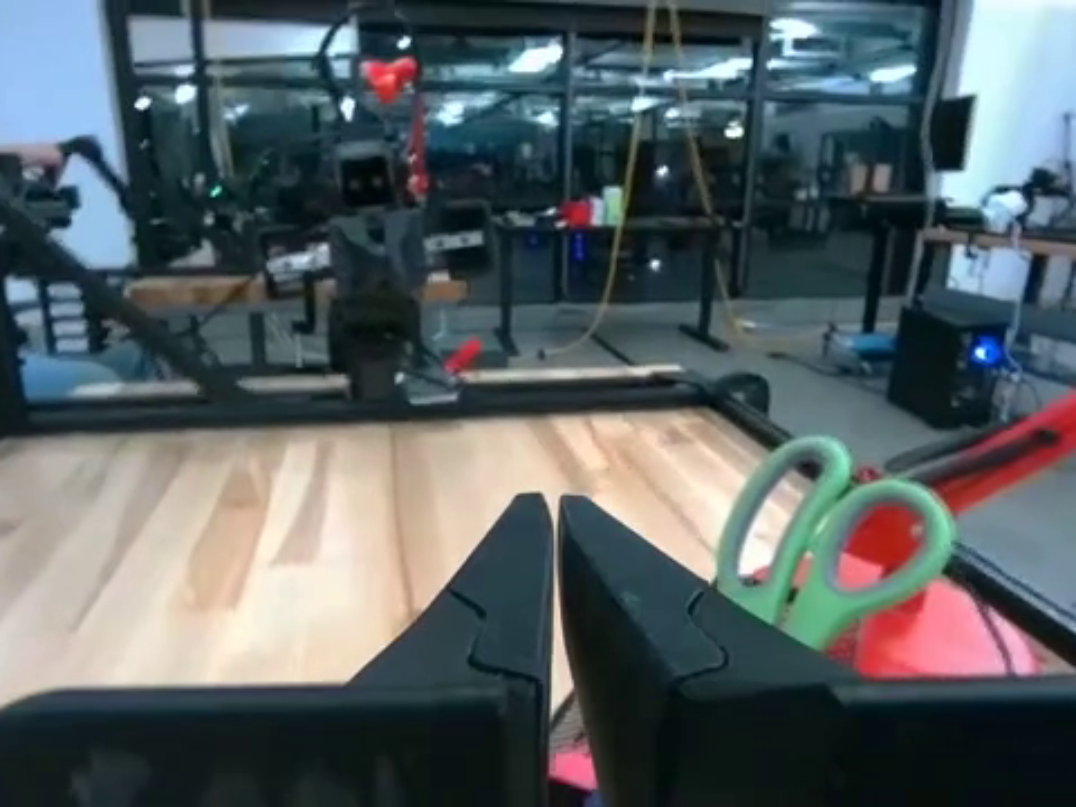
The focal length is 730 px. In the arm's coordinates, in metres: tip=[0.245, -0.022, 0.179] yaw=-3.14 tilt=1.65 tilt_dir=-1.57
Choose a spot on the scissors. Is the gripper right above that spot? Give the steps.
Scissors: pixel (832, 606)
Going straight down, the gripper lands: below the picture
Offset right in the picture ≈ 0.103 m
Offset up in the picture ≈ 0.118 m
Picture right, in the arm's axes = (cos(yaw), sin(yaw)) = (cos(-3.14), sin(-3.14)) = (-1.000, -0.002)
Picture up, in the arm's axes = (-sin(yaw), cos(yaw)) = (0.002, -1.000)
Move = offset right × picture right + offset up × picture up = 0.103 × (-1.000, -0.002) + 0.118 × (0.002, -1.000) = (-0.103, -0.118) m
New position = tip + move = (0.245, -0.022) + (-0.103, -0.118) = (0.142, -0.140) m
Length of the move = √((-0.103)² + (-0.118)²) = 0.157 m
Lined up (within 0.02 m)? 0.157 ≥ 0.02, so no
